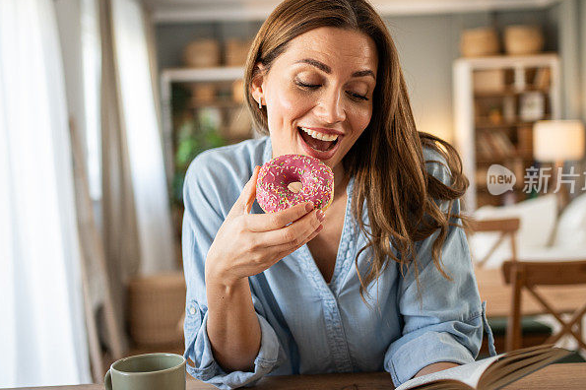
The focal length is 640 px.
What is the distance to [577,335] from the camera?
7.61ft

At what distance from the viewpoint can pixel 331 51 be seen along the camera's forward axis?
1.01m

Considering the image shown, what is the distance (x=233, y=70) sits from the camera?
6398mm

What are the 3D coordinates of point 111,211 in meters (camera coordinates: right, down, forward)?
(-1.21, 0.11, 4.32)

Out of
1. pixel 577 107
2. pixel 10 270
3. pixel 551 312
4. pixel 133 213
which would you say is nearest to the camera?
pixel 551 312

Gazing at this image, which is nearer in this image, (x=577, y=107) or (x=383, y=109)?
(x=383, y=109)

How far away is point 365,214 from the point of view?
43.9 inches

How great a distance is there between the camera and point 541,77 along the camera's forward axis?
20.6 ft

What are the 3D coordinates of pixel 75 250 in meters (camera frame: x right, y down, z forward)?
(-1.10, 0.28, 3.27)

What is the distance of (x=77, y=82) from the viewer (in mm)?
4071

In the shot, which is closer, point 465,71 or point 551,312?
point 551,312

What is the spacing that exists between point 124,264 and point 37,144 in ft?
5.43

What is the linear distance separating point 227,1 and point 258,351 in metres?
5.60

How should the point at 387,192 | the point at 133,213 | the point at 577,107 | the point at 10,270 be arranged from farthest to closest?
the point at 577,107 > the point at 133,213 > the point at 10,270 > the point at 387,192

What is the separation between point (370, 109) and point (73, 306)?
255cm

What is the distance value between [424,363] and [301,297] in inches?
9.5

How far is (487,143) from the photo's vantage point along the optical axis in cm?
639

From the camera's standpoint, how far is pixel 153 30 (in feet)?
20.4

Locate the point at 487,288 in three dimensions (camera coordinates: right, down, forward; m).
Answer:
(0.80, 0.38, 2.63)

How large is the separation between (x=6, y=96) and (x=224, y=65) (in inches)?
157

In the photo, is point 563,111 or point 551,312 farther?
point 563,111

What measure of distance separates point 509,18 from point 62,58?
4.63 m

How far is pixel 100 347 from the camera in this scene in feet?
14.2
